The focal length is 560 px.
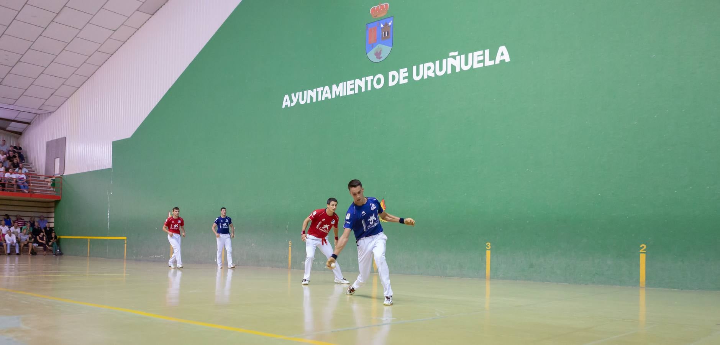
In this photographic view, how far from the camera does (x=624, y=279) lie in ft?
31.6

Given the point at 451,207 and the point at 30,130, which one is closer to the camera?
the point at 451,207

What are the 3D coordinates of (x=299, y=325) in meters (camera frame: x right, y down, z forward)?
(-0.54, 1.35, 4.98)

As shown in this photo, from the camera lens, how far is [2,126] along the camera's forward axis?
27.9 metres

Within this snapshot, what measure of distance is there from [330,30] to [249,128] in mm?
3942

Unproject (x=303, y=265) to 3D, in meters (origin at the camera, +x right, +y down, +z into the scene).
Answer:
(-1.47, 2.42, 14.61)

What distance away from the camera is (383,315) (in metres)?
5.75

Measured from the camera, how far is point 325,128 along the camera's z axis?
14648mm

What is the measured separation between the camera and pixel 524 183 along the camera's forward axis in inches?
432

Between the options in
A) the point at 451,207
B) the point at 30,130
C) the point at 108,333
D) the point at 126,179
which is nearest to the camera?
the point at 108,333

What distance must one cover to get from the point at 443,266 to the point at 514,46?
477 cm

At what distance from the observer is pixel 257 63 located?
54.4 ft

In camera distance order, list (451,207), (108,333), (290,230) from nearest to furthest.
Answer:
(108,333)
(451,207)
(290,230)

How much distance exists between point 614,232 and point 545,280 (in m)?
1.55

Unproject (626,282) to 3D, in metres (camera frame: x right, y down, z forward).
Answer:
(4.55, 1.88, 9.60)

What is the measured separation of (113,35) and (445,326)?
20.4 meters

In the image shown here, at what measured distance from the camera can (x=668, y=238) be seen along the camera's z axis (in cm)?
927

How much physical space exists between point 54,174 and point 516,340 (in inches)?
1025

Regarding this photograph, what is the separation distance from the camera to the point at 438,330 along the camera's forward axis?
4.78 metres

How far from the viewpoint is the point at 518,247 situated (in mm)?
10930

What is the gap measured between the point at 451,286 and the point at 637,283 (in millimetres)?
3145

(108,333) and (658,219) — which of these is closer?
(108,333)

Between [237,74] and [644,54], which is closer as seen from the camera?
[644,54]
